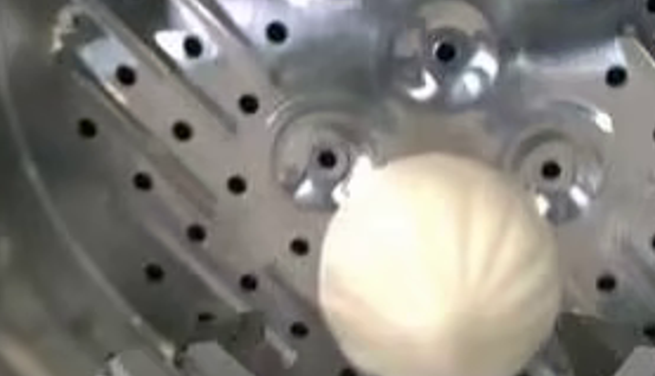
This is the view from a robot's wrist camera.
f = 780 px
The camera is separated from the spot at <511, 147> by 244 mm.
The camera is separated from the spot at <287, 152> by 254 mm.
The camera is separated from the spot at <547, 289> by 225 mm.
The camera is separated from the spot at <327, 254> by 241 mm.
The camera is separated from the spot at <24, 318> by 234 mm.
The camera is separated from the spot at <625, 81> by 233 mm.
